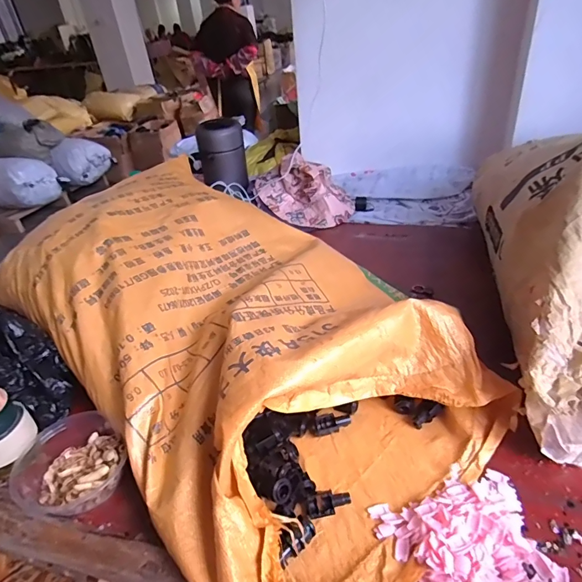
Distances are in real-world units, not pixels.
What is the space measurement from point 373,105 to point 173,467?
3.676ft

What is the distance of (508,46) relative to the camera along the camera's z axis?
974 mm

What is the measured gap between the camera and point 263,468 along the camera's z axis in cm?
49.4

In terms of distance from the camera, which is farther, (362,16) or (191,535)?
(362,16)

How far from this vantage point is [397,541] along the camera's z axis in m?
0.437

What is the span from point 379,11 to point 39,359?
1131 millimetres

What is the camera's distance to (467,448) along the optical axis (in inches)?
20.33

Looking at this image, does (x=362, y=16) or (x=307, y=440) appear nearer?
(x=307, y=440)

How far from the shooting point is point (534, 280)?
54.9cm

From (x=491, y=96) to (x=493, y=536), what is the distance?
1.041 meters

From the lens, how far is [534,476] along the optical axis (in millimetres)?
489

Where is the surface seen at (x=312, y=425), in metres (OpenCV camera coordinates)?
(0.030, 0.186, 0.562)

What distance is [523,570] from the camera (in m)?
0.401

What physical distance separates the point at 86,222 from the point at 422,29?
37.84 inches

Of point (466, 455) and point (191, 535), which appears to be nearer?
point (191, 535)

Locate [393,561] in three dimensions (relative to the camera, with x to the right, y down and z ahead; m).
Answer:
(0.106, 0.280, 0.421)

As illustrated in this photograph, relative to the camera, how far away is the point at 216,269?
0.747 m

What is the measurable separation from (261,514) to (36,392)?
393 millimetres

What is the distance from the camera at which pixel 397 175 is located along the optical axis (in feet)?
3.874

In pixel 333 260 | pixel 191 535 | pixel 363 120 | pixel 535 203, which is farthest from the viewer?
pixel 363 120

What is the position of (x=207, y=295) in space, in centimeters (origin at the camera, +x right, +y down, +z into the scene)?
(-14.5, 0.7, 70.5)

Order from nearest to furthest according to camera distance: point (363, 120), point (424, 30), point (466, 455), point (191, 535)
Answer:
1. point (191, 535)
2. point (466, 455)
3. point (424, 30)
4. point (363, 120)

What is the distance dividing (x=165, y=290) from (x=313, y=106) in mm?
860
